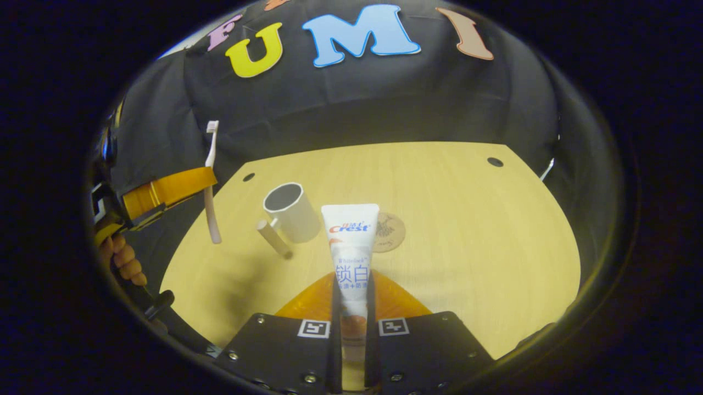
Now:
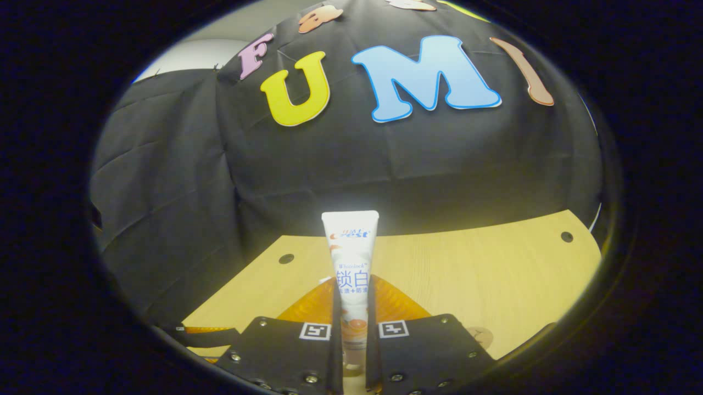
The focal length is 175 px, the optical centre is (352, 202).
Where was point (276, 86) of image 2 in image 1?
[239, 51]
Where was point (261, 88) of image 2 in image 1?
[226, 53]
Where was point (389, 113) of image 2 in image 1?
[326, 60]
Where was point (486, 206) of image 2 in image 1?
[408, 126]
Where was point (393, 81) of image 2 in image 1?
[331, 39]
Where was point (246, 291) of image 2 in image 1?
[221, 201]
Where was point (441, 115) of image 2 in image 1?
[367, 60]
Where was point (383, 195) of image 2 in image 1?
[321, 117]
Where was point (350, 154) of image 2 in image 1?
[295, 91]
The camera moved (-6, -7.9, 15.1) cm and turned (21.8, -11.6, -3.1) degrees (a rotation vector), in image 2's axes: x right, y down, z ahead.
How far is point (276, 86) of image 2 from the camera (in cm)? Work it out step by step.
In image 1: (239, 51)
Lens distortion: too large to triangulate
Depth by eye ≈ 44.5 cm
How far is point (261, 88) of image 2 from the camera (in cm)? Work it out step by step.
In image 1: (226, 53)
Lens distortion: too large to triangulate
Depth by eye ≈ 45.9 cm
